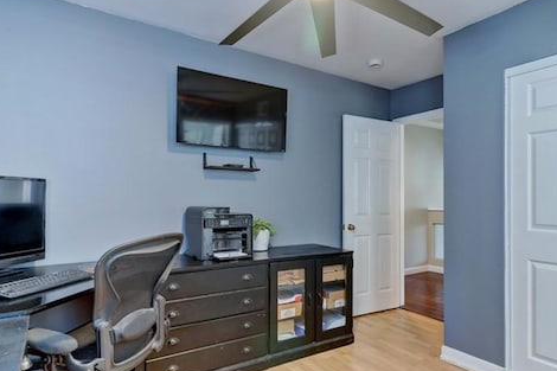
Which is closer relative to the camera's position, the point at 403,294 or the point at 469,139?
the point at 469,139

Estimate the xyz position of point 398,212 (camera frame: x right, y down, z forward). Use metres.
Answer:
(1.36, 0.31, 3.96)

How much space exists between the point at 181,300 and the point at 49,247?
94 centimetres

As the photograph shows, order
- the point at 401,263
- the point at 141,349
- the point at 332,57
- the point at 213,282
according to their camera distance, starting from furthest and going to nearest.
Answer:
the point at 401,263 → the point at 332,57 → the point at 213,282 → the point at 141,349

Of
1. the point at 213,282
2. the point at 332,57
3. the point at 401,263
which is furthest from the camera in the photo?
the point at 401,263

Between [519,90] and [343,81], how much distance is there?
1.81 m

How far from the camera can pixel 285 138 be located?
10.8ft

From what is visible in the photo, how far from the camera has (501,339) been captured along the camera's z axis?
91.7 inches

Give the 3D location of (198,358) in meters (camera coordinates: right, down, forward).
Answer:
(-0.52, 1.13, 2.31)

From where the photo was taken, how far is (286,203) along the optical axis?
340 cm

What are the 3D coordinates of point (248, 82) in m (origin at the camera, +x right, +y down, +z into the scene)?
(-0.25, -0.87, 3.09)

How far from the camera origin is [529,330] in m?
2.19

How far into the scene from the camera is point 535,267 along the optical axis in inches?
86.1

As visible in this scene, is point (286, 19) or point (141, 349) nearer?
point (141, 349)

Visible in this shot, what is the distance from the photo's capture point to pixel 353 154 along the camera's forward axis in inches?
147

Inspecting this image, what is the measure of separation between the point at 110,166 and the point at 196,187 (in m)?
0.64

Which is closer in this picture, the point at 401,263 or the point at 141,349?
the point at 141,349

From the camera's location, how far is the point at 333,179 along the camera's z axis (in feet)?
12.2

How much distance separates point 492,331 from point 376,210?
1661 millimetres

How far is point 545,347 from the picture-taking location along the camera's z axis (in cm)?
210

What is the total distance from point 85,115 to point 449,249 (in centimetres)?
283

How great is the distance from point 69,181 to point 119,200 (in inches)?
12.9

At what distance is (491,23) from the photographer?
8.24ft
